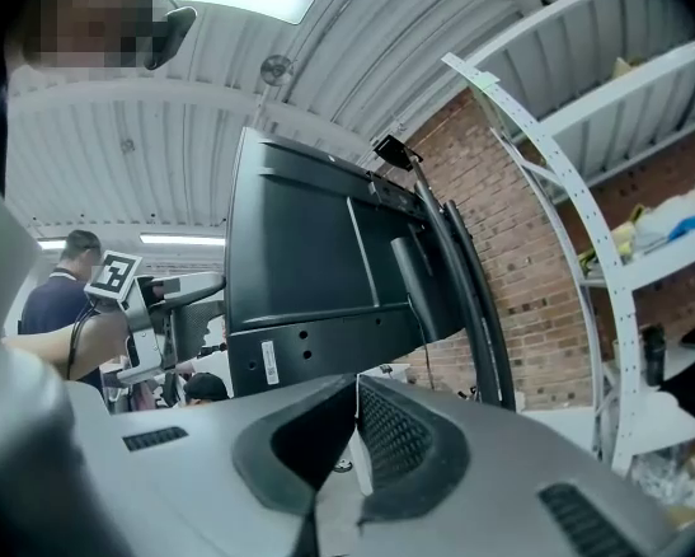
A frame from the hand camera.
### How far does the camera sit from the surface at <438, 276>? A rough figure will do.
Roughly 22 inches.

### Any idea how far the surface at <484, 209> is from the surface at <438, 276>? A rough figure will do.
I'd say 31 inches.

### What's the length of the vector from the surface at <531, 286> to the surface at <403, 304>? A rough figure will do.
Around 35 inches.

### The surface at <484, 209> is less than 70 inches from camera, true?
yes

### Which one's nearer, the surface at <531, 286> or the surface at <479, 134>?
The surface at <531, 286>.

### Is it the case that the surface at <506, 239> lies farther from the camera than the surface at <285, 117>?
no

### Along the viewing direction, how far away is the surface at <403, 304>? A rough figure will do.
I'd estimate 18 inches.

